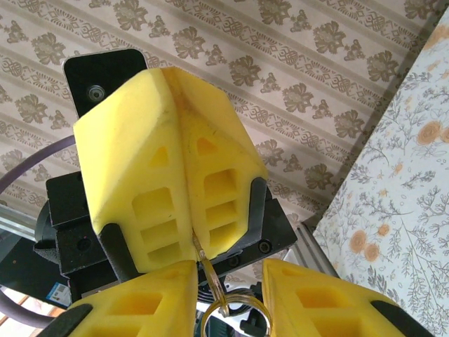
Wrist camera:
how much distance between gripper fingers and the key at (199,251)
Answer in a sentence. The key at (199,251) is located 1.6 cm from the end effector's fingertips.
